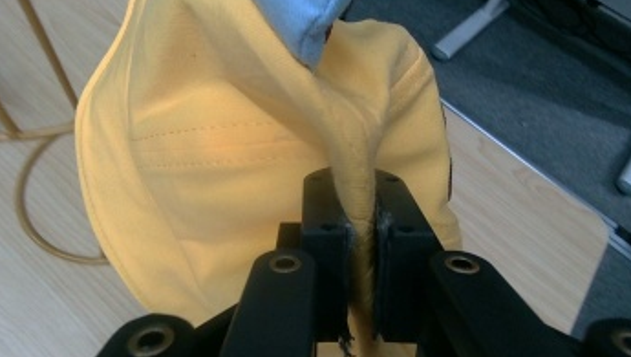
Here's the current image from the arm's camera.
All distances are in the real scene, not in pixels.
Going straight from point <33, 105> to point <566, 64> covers sixty-eight inches.
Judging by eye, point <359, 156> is four inches from the camera.
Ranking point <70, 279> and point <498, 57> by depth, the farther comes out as point <498, 57>.
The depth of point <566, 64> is sixty inches.
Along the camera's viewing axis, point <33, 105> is fifteen inches out.
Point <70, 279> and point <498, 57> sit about sixty-one inches from each other.
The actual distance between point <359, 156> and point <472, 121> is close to fifty-two inches.
